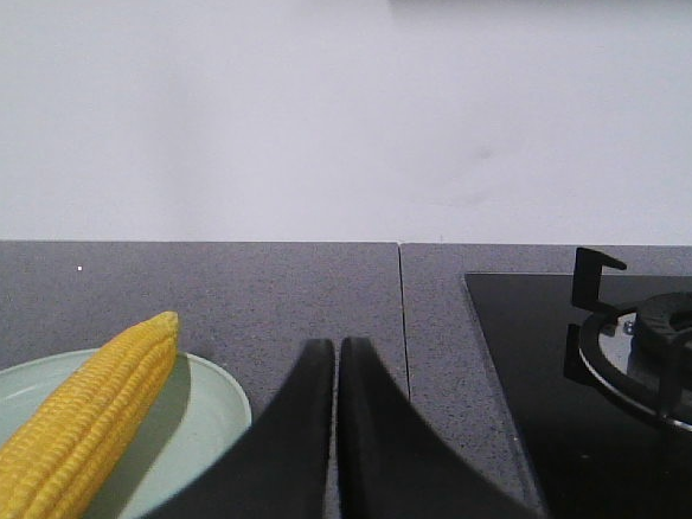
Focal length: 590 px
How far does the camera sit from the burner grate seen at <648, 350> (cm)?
38.9 cm

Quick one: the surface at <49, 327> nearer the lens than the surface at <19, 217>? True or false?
true

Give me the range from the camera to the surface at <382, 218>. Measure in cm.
65.0 cm

